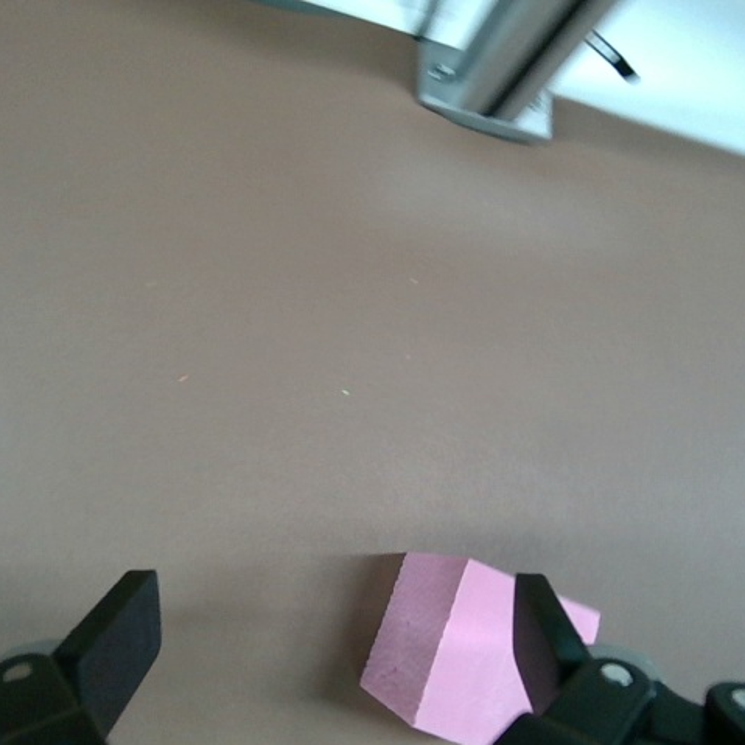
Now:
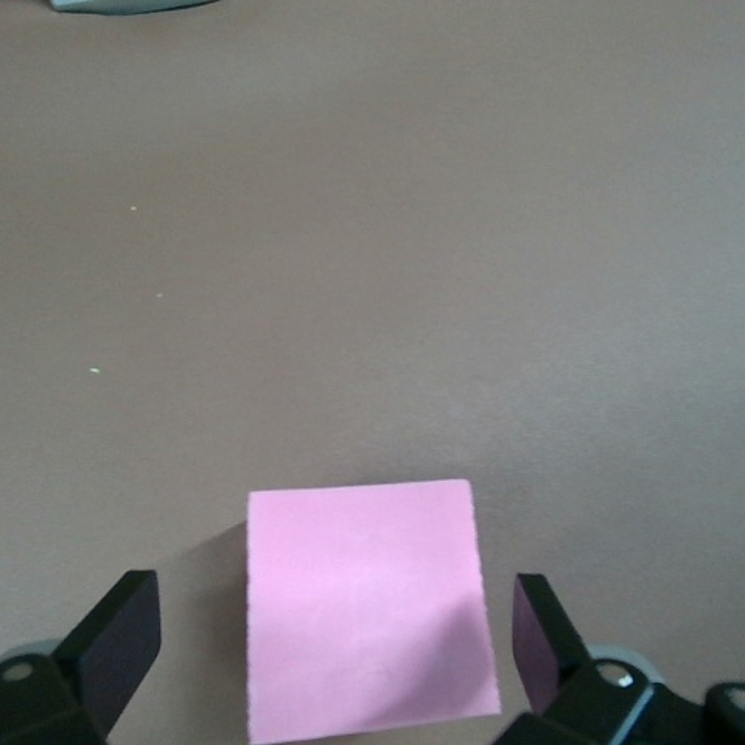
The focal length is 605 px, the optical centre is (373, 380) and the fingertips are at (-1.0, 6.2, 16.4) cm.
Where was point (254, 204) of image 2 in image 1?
[493, 315]
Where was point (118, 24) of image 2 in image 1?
[457, 133]
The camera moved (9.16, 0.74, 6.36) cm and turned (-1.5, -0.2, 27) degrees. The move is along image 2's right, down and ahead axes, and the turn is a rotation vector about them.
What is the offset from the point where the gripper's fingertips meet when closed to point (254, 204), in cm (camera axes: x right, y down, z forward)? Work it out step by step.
Match in image 1: (493, 315)
Lens distortion: small
With the camera's turn undone = (493, 315) rotated by (1.5, 0.2, -27) degrees = (449, 251)
Parallax in x = 449 - 254 = 195 px
Pixels from centre = 449 - 373 = 76 px
Depth = (focal length * move right - pixels from centre * move ahead) / parallax = (605 * 9.16 - 76 * 6.36) / 195 = (5541.8 - 483.36) / 195 = 5058.44 / 195 = 25.9 cm
Right of the camera = (x - centre x) * depth / focal length = (254 - 373) * 25.9 / 605 = -5.1 cm
Down from the camera = (y - centre y) * depth / focal length = (204 - 380) * 25.9 / 605 = -7.5 cm
From the fingertips = (right, down, depth) - fingertips = (-5.1, -7.5, 25.9) - (-1.0, 6.2, 16.4) = (-4.1, -13.7, 9.5) cm
Between the fingers? no
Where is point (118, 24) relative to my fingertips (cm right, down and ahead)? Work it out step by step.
Match in image 1: (457, 133)
Lens distortion: small
With the camera's turn undone = (457, 133) rotated by (1.5, 0.2, -27) degrees = (334, 103)
Parallax in x = 334 - 118 = 216 px
Pixels from centre = 334 - 373 = -39 px
Depth = (focal length * move right - pixels from centre * move ahead) / parallax = (605 * 9.16 - (-39) * 6.36) / 216 = (5541.8 - (-248.04)) / 216 = 5789.84 / 216 = 26.8 cm
Right of the camera: about -11.4 cm
Down from the camera: about -16.0 cm
From the fingertips = (right, down, depth) - fingertips = (-11.4, -16.0, 26.8) - (-1.0, 6.2, 16.4) = (-10.4, -22.2, 10.4) cm
Between the fingers? no
